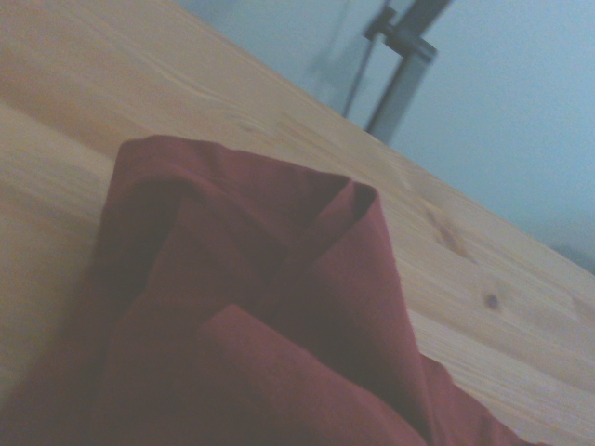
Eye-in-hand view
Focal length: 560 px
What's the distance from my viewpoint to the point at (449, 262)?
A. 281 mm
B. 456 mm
B.
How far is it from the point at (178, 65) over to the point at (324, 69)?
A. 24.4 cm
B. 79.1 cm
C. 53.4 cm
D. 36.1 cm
D.
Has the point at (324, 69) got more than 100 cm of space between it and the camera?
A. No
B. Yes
A.
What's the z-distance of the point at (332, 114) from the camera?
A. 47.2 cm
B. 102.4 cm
A.
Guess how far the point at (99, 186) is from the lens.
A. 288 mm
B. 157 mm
A.
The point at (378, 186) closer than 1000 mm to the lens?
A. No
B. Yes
B.
